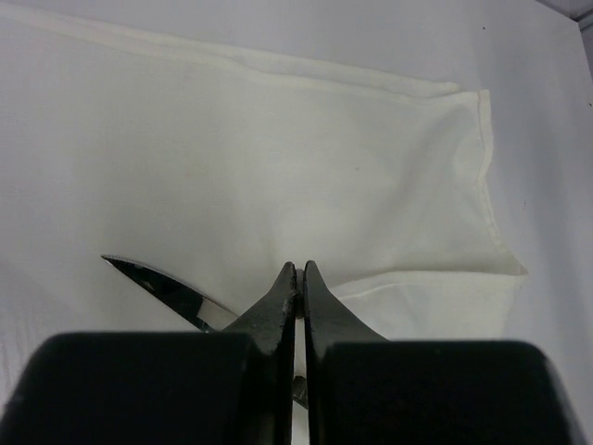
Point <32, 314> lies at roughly 150 millimeters from the camera.
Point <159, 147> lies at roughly 190 millimeters from the camera.
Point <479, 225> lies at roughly 331 millimeters from the camera.
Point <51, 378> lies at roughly 32 millimeters from the camera.
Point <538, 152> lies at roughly 422 millimeters from the camera.
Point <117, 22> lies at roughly 190 millimeters from the camera.
